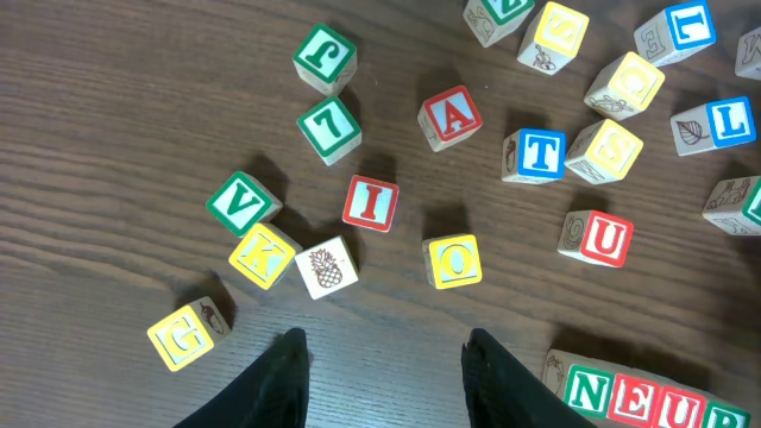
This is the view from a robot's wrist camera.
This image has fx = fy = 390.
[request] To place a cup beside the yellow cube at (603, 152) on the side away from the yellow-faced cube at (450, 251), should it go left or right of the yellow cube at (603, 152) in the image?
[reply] right
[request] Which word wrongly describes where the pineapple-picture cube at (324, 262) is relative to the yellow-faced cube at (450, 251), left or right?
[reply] right
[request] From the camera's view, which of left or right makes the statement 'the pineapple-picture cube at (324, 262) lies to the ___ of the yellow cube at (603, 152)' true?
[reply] left
